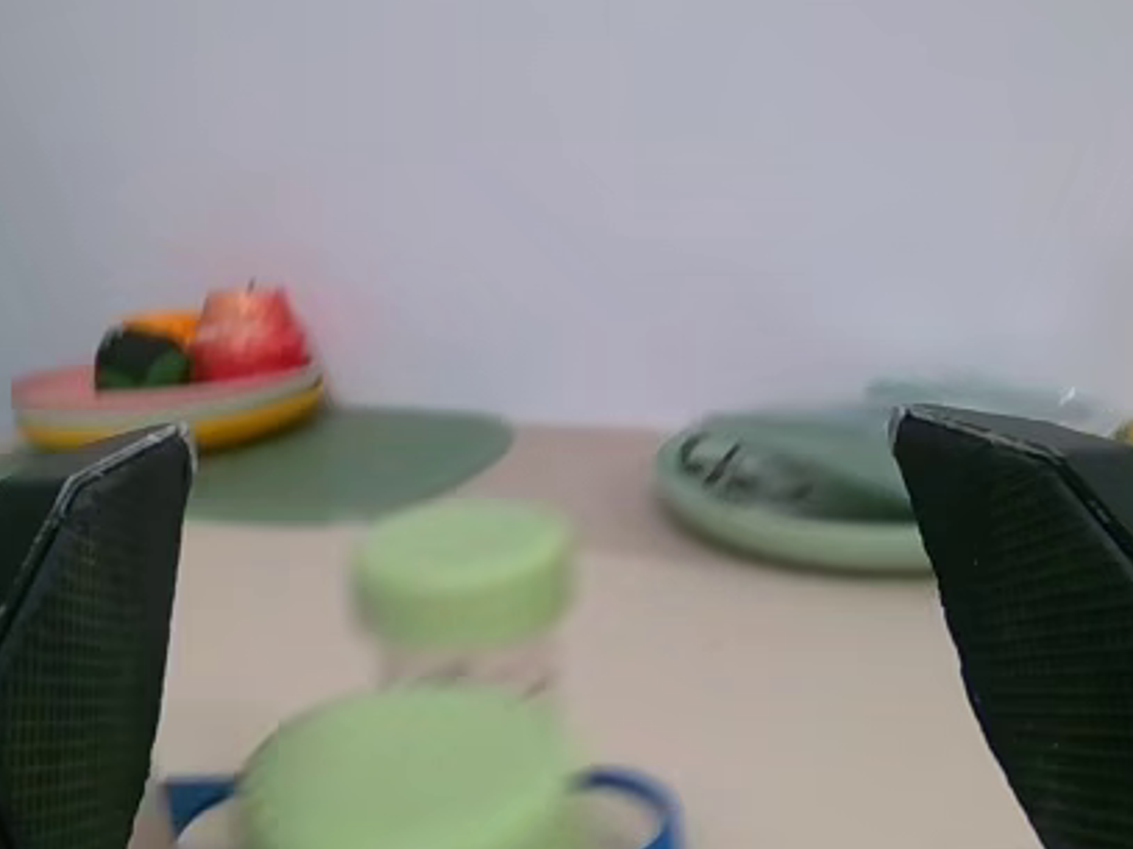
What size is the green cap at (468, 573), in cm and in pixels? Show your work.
Real size ≈ 3.3 cm
Edge pixels: (354, 573), (572, 573)
Size in the image = 572 - 354 = 218 px
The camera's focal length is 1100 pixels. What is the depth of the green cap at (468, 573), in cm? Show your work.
Depth = focal length * real size / size in the image = 1100 * 3.3 / 218 = 16.7 cm
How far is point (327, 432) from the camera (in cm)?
71.8
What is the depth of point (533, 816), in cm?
9.9
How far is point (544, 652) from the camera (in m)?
0.167
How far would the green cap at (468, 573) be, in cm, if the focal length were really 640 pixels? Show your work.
Depth = focal length * real size / size in the image = 640 * 3.3 / 218 = 9.7 cm
